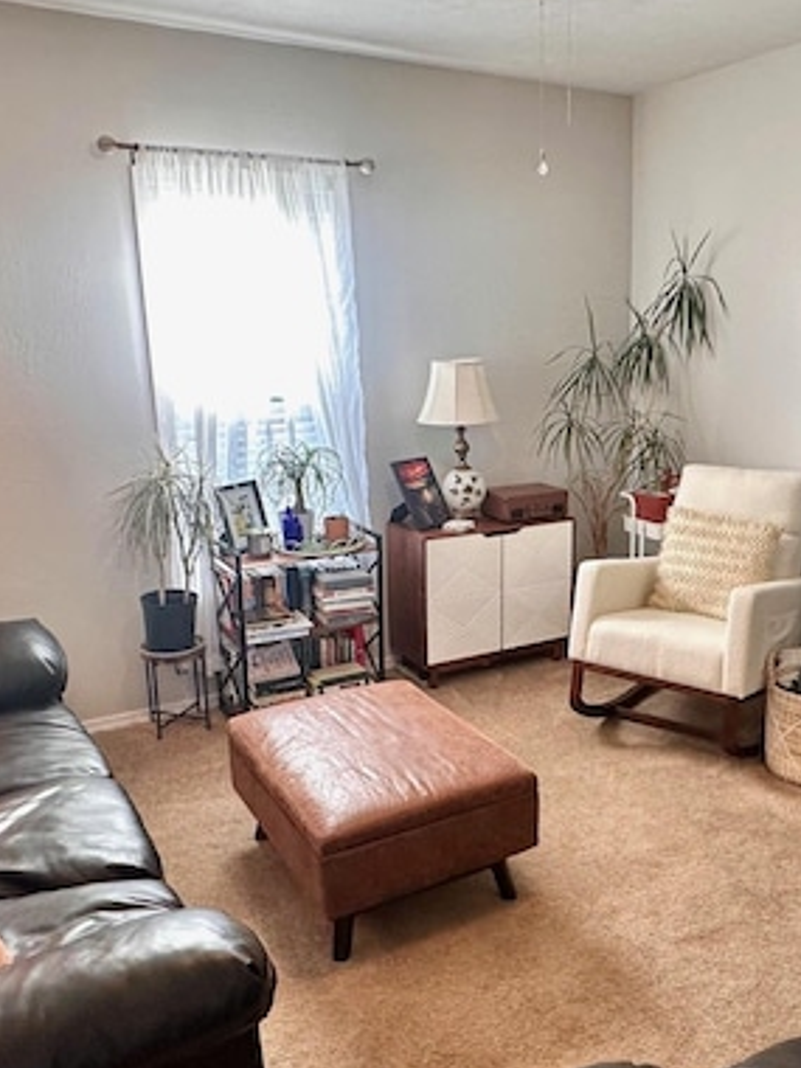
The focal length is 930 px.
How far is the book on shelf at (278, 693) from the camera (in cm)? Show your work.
Edge pixels: (245, 695), (309, 686)
Real span: about 25.0 cm
Span in the image = sqrt((309 - 245)^2 + (695 - 686)^2) = 65 px
Depth = focal length * real span / span in the image = 930 * 25.0 / 65 = 357.7 cm
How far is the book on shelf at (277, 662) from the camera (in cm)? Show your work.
Edge pixels: (248, 666), (301, 666)
Real span: about 21.1 cm
Span in the image = 301 - 248 = 53 px
Depth = focal length * real span / span in the image = 930 * 21.1 / 53 = 370.2 cm
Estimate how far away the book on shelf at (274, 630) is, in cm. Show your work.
Edge pixels: (244, 632), (312, 623)
Real span: about 25.6 cm
Span in the image = sqrt((312 - 244)^2 + (632 - 623)^2) = 69 px
Depth = focal length * real span / span in the image = 930 * 25.6 / 69 = 345.0 cm
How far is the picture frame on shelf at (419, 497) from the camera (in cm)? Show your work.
Edge pixels: (410, 457), (432, 530)
Real span: about 32.7 cm
Span in the image = sqrt((432 - 410)^2 + (530 - 457)^2) = 76 px
Depth = focal length * real span / span in the image = 930 * 32.7 / 76 = 400.1 cm
